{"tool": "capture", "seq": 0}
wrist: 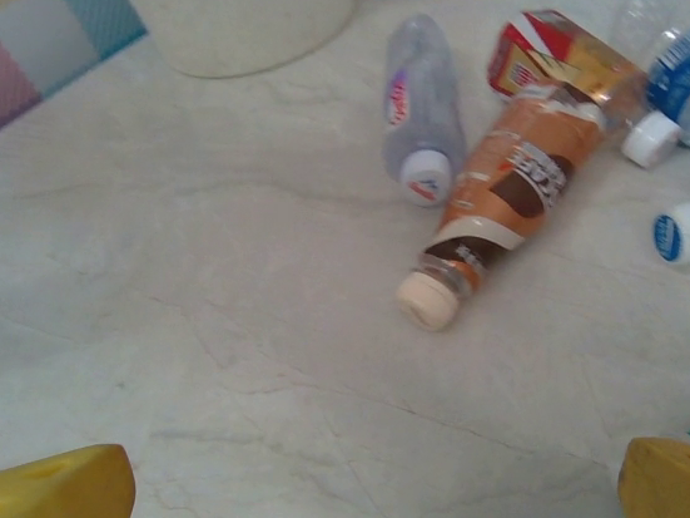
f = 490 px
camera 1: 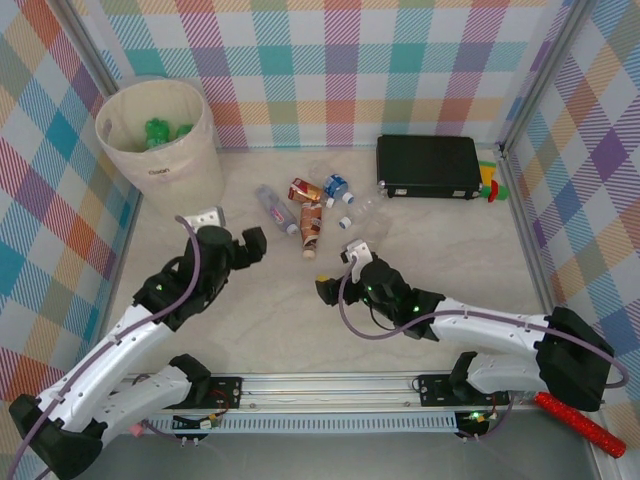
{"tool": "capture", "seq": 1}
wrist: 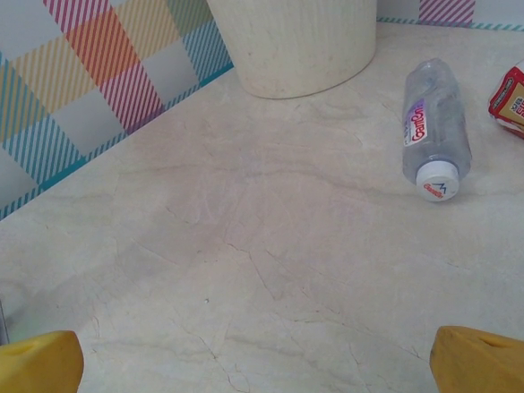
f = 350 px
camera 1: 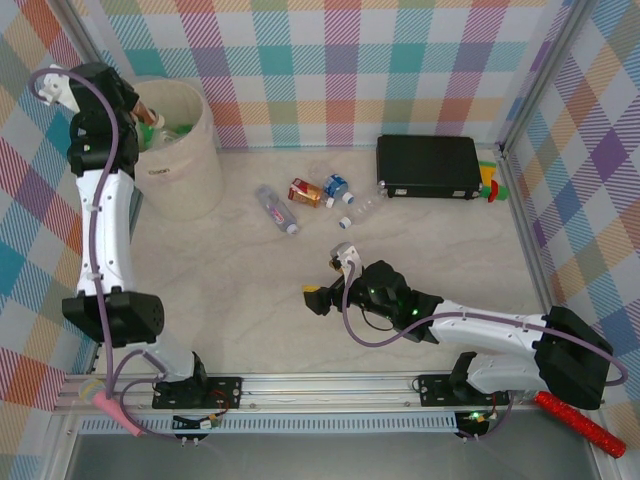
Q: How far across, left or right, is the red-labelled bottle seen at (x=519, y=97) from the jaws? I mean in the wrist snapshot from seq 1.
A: Right: 23.3 centimetres.
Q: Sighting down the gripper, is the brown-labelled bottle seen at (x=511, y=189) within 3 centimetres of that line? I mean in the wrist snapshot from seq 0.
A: No.
